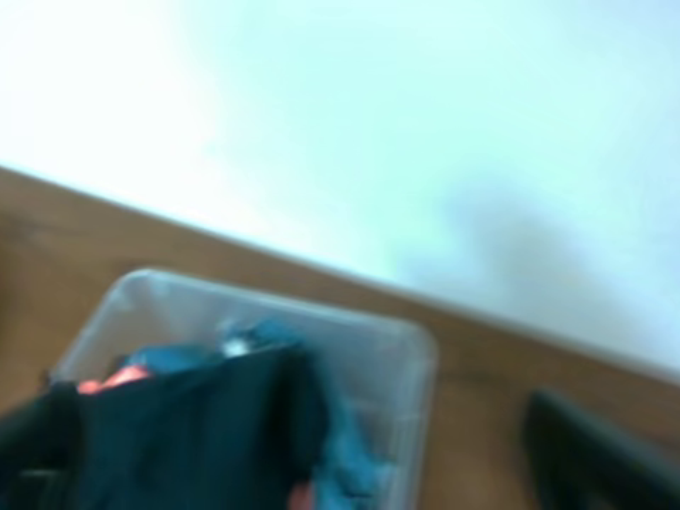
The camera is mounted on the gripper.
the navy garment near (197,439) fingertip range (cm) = 23
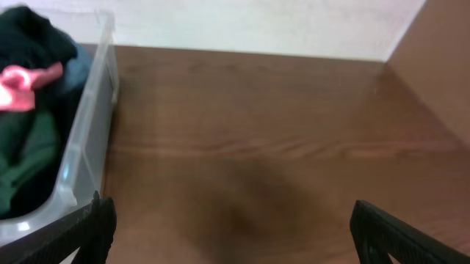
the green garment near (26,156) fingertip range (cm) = 25
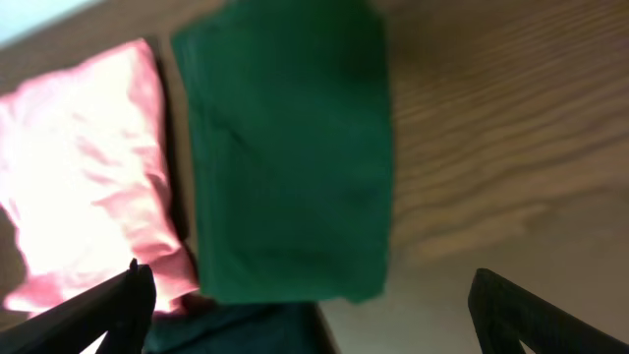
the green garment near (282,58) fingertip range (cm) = 21
